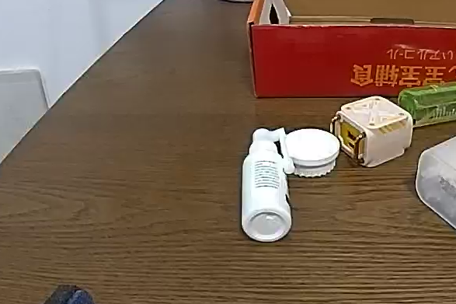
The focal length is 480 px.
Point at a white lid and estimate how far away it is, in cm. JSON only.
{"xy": [311, 154], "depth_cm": 32.6}
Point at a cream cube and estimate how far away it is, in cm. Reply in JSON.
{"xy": [372, 131], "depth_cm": 32.1}
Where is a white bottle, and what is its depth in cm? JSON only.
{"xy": [267, 186], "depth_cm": 27.9}
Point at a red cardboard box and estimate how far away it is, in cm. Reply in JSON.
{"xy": [402, 64], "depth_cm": 40.6}
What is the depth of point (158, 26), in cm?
62.8
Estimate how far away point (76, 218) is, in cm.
29.4
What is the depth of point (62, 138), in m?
0.38
